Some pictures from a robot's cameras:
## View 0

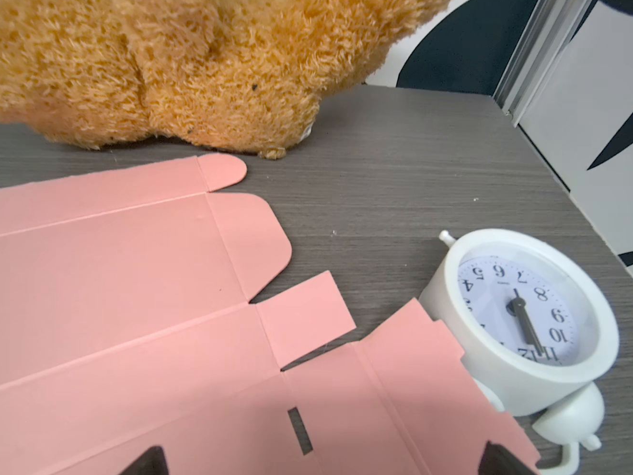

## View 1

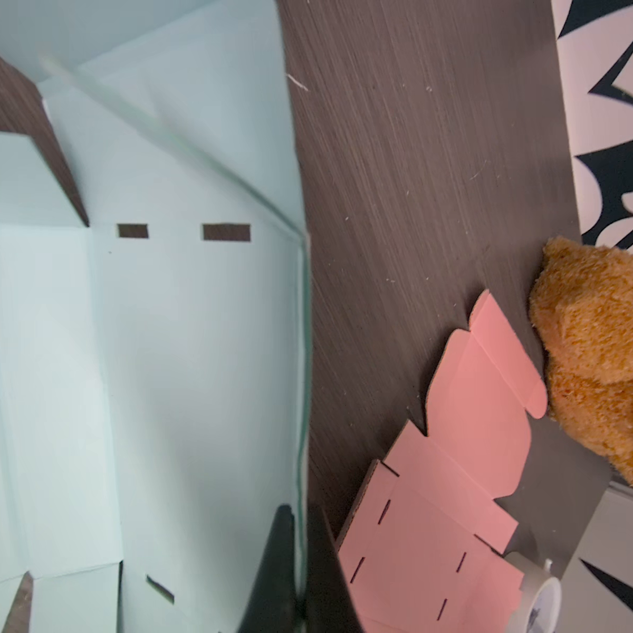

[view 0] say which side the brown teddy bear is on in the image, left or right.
Left
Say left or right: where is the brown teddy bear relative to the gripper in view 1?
Right
